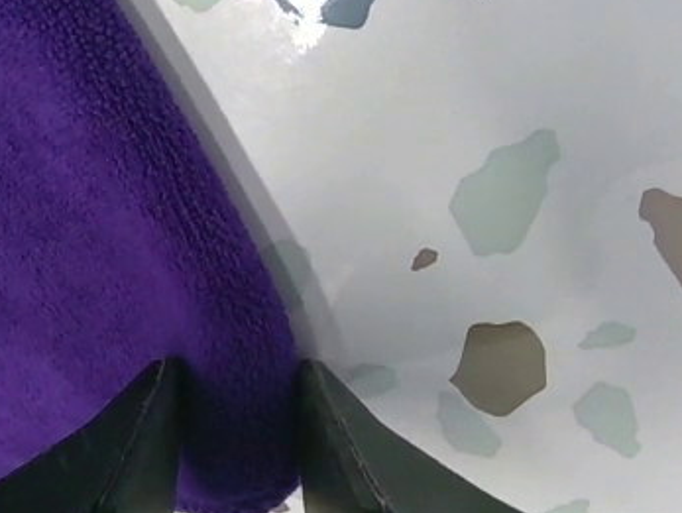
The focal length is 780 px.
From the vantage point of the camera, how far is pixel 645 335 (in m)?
0.129

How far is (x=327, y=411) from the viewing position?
4.39 inches

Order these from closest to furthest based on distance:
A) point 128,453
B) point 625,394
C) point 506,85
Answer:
point 128,453 → point 506,85 → point 625,394

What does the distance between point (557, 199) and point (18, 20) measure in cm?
8.6

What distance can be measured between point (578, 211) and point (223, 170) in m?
0.056

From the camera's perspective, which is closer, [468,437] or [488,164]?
[488,164]

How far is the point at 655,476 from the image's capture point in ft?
0.471

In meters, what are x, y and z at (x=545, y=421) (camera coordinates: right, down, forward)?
(0.036, 0.030, 0.143)

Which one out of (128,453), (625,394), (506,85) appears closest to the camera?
(128,453)

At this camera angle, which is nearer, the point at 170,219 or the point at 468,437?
the point at 170,219

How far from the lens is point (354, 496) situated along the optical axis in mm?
81

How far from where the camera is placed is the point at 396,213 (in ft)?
0.417

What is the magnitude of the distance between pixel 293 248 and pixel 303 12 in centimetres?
4.1

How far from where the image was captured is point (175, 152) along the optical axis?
12.4cm

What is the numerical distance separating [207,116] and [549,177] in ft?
0.176

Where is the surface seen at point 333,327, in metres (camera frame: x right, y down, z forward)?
(-0.002, 0.013, 0.142)

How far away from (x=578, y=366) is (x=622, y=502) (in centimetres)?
3.3

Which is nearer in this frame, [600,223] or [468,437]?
[600,223]

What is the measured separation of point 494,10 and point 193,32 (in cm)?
4.4

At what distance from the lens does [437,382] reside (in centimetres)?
14.4

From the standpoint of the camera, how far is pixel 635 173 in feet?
0.377

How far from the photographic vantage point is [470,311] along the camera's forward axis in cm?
13.4

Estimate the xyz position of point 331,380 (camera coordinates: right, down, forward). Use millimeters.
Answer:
(-2, 21, 128)
